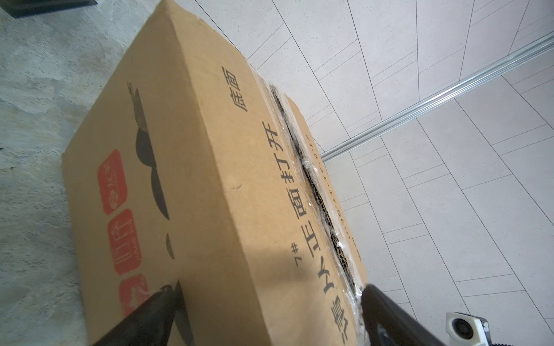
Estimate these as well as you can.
tool-frame move to the cardboard box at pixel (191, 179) ... left 34 mm; up 51 mm; forward 17 mm
